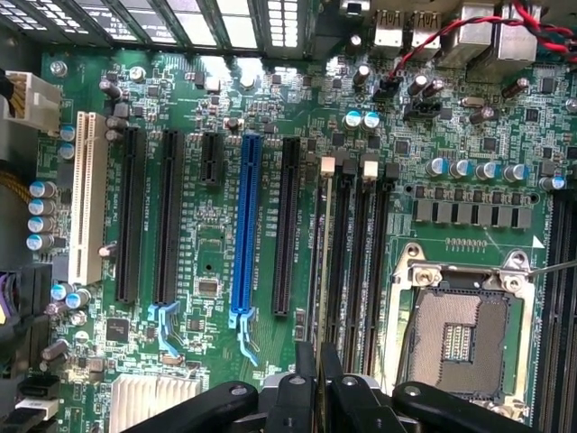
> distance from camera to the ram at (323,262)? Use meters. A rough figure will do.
around 0.18 meters
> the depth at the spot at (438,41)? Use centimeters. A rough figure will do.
around 17 centimeters
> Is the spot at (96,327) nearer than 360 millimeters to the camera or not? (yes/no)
yes
